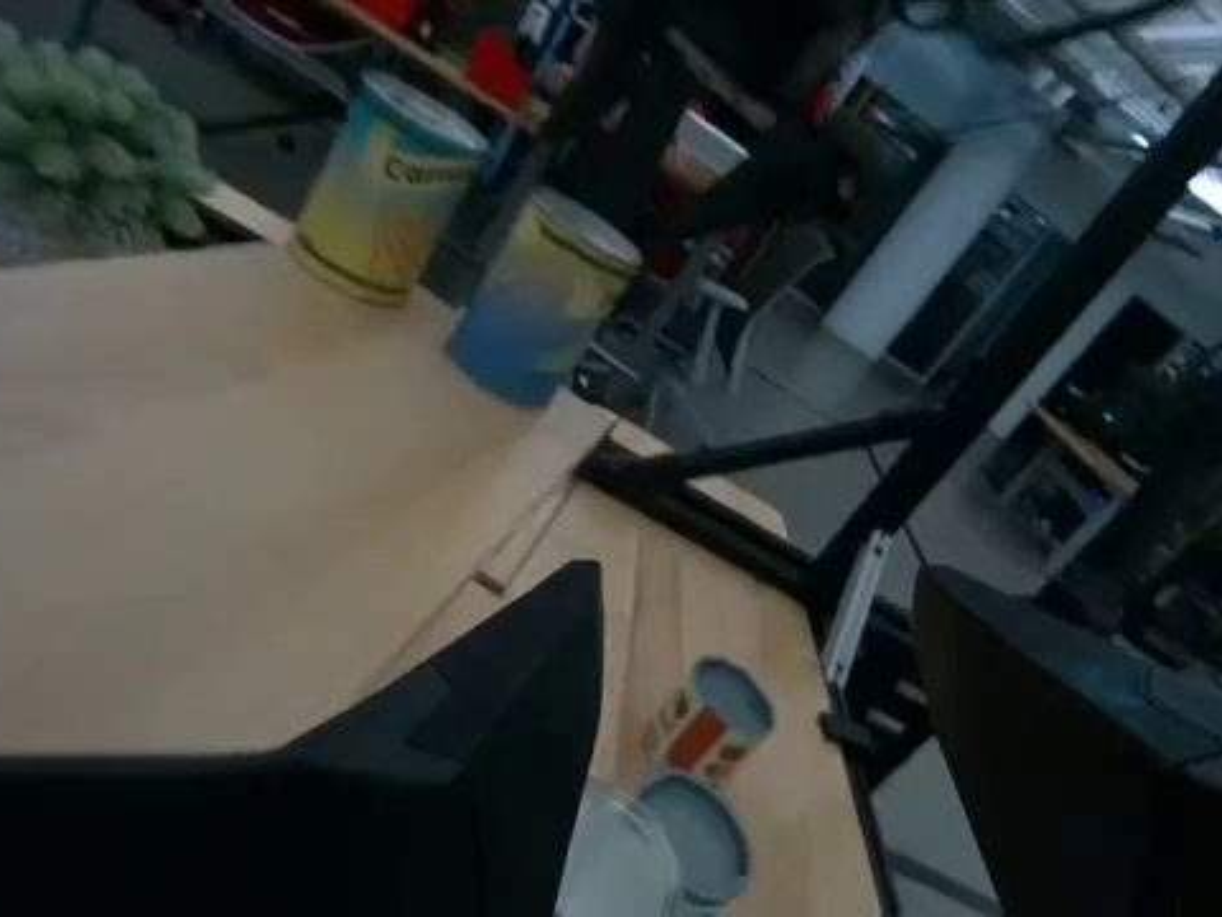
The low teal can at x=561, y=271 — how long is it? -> Maybe 106 millimeters.
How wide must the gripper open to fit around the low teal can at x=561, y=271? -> Around 62 millimeters, I'd say.
